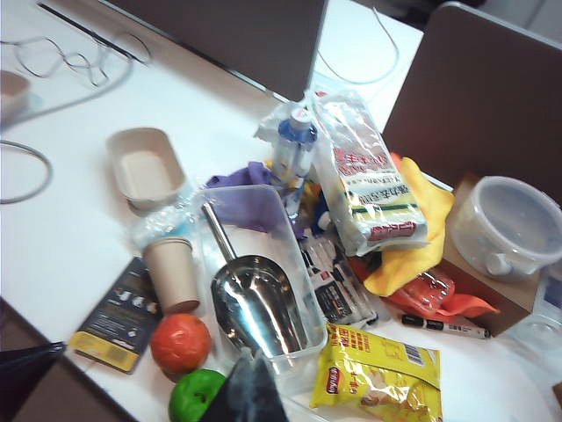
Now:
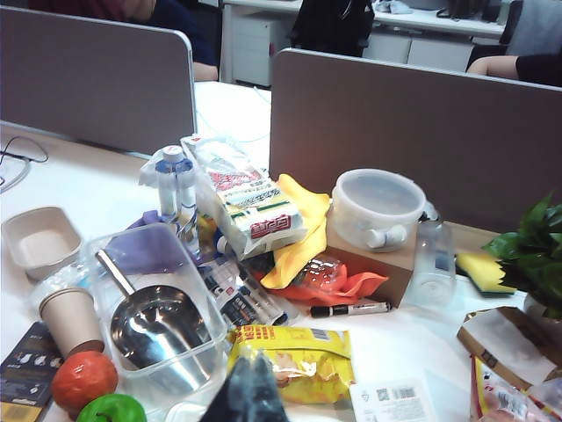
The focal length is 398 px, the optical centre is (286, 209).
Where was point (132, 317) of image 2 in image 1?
[228, 280]
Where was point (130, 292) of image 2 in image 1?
[231, 257]
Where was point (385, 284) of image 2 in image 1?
[492, 314]
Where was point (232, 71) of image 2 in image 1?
out of view
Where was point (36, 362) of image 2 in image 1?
[134, 303]
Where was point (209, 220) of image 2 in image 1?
[314, 186]
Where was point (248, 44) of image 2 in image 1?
out of view
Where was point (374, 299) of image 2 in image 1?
[473, 322]
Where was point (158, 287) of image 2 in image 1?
[257, 258]
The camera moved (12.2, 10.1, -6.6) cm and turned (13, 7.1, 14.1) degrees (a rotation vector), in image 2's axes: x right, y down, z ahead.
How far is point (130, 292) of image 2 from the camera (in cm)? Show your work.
Match in image 1: (231, 257)
Lens distortion: small
With the camera's turn undone = (231, 257) rotated by (-13, -7.1, -14.1) degrees = (201, 374)
Shift in y = 374 - 292 = 82 px
Pixels from centre = 374 - 209 = 165 px
Depth = (focal length * move down - pixels from centre * move ahead) / shift = (398 * 10.1 - 165 * (-6.6)) / 82 = (4019.8 - (-1089)) / 82 = 5108.8 / 82 = 62.3 cm
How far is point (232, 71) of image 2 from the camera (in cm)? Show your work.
Match in image 1: out of view, so can't triangulate
Depth: about 424.7 cm
